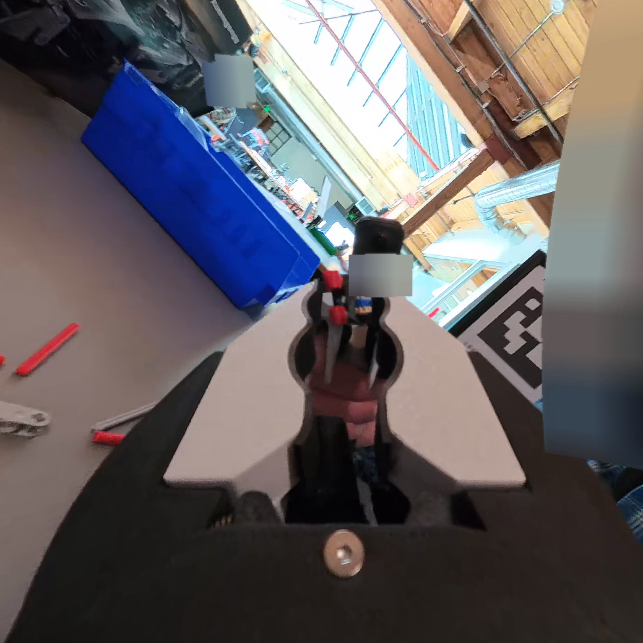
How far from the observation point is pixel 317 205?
10.652 ft

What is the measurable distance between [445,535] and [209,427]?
50mm

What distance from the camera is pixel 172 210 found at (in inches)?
15.94

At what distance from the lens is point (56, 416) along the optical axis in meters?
0.160

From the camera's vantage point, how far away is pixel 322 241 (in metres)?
2.886

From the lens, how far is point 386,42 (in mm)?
4591

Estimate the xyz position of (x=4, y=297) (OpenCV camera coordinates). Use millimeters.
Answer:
(-159, -13, 184)

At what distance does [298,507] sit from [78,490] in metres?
0.107

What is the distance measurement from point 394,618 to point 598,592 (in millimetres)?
30

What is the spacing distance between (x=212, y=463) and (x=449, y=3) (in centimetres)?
502.2

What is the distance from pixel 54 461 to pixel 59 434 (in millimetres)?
13

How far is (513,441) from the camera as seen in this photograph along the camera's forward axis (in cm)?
6.7

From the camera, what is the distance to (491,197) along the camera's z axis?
388.5 cm

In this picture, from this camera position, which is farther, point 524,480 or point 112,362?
point 112,362

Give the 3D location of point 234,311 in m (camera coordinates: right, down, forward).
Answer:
(-0.100, -0.013, 0.409)

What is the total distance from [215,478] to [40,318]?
7.19 inches

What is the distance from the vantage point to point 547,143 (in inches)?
143.43

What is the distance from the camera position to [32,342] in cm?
17.8

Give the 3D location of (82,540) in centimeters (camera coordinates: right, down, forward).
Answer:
(-3.8, 3.5, 5.8)
